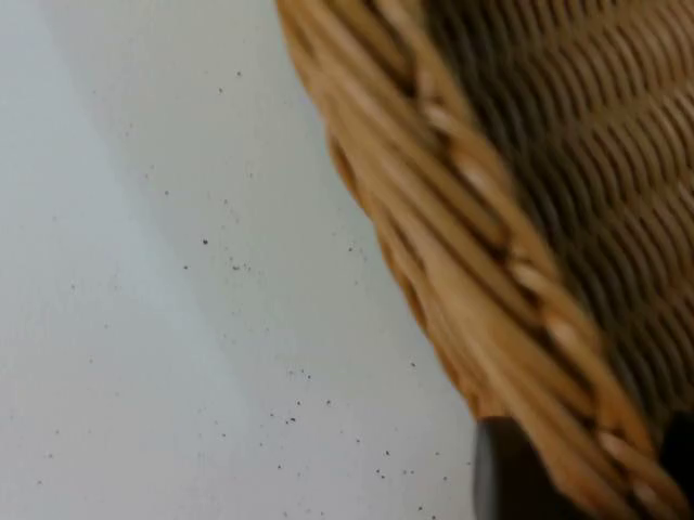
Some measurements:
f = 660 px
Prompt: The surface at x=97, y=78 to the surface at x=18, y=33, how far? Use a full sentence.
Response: From the surface at x=97, y=78 to the surface at x=18, y=33 it is 0.7 in.

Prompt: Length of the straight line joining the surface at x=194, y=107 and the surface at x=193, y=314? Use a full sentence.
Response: In the real scene, the surface at x=194, y=107 and the surface at x=193, y=314 are separated by 1.9 in, point to point.

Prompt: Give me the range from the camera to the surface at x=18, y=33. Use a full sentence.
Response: The range from the camera to the surface at x=18, y=33 is 5.6 in.

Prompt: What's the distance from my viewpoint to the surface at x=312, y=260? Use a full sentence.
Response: Measured from the camera, the surface at x=312, y=260 is 6.1 in away.

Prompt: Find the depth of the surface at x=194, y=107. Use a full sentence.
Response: Along the camera's viewing axis, the surface at x=194, y=107 is 6.0 in out.

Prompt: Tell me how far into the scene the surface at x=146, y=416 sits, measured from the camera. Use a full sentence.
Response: From the lens, the surface at x=146, y=416 is about 5.5 in away.

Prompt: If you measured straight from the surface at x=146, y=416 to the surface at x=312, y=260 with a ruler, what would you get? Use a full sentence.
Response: Measured in 3D, the distance from the surface at x=146, y=416 to the surface at x=312, y=260 is 2.0 in.

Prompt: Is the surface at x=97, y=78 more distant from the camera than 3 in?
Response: yes

